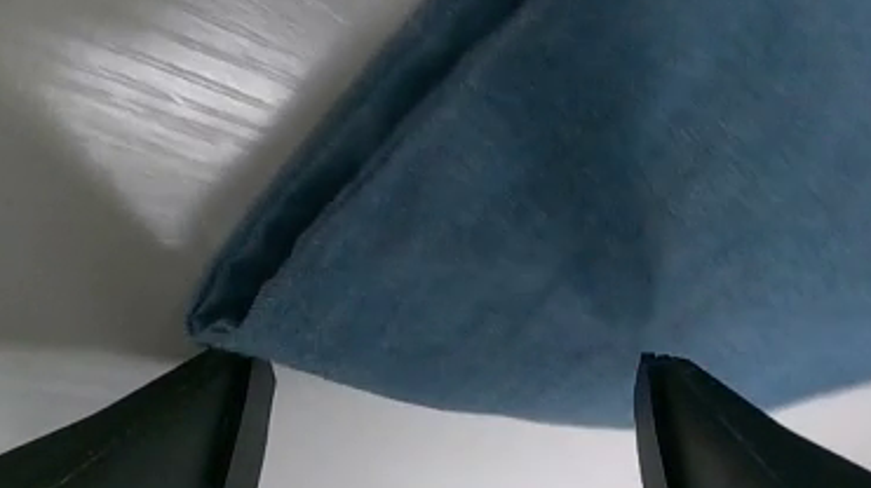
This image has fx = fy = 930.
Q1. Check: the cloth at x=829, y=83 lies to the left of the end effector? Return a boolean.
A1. False

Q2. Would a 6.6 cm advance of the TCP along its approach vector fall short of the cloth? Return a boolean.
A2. False

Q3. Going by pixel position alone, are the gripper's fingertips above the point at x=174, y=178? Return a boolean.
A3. False

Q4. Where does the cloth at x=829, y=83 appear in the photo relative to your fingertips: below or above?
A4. Above

